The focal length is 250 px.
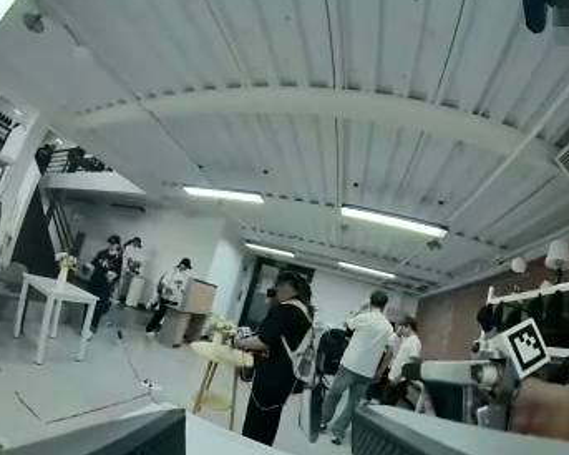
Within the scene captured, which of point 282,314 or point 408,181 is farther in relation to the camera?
point 408,181

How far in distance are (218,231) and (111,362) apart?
2.81 meters

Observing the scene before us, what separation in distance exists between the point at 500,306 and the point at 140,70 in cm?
380.5

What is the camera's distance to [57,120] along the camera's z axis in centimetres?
251.5

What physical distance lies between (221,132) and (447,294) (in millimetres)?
4658

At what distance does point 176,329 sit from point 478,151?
14.633ft

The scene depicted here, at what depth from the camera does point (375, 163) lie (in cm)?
255.3

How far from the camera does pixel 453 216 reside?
262.1 cm

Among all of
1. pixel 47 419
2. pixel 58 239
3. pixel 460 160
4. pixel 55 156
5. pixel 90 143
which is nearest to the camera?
pixel 47 419

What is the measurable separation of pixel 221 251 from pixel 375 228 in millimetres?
2685

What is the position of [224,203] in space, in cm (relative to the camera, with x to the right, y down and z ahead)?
(-106.8, -45.3, 453.2)

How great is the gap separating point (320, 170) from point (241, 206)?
1.96 meters

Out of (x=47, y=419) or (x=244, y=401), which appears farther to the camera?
(x=244, y=401)

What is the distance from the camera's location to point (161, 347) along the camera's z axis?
3353 mm

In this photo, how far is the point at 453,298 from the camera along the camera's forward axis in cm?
395.1

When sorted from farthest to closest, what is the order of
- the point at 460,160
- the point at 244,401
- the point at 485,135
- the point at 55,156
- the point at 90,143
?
the point at 55,156 → the point at 90,143 → the point at 244,401 → the point at 460,160 → the point at 485,135

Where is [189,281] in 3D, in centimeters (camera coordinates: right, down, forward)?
(-155.4, 84.9, 388.4)

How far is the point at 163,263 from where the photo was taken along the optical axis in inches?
176.83

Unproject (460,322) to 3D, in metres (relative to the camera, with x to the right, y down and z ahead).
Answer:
(2.850, 1.388, 3.397)

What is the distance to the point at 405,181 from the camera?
2.66 m

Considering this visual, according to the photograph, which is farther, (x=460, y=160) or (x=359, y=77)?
(x=460, y=160)

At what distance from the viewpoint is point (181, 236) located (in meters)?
4.58

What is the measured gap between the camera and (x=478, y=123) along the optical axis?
156.4 centimetres
